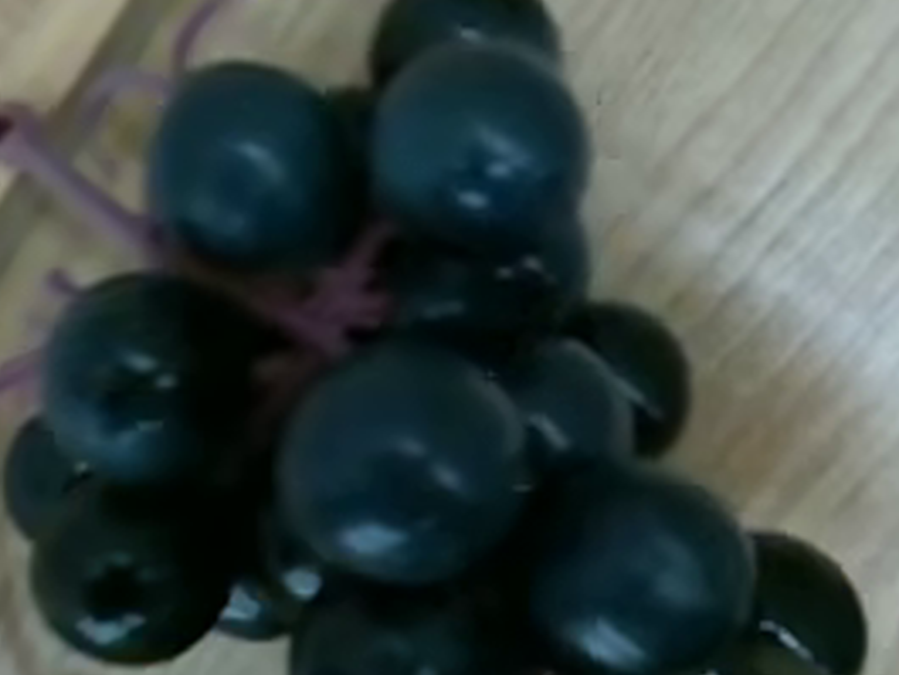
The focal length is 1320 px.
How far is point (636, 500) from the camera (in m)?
0.118
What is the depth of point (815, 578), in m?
0.134
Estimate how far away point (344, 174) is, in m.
0.128
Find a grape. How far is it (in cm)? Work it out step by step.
Pixel: (425, 530)
Opposite edges: (322, 563), (483, 375)
Size in the image = sqrt((483 - 322)**2 + (563 - 375)**2) = 248 px
Physical size ~ 2.1 cm
Depth = focal length * physical size / size in the image = 1320 * 2.1 / 248 = 11.2 cm
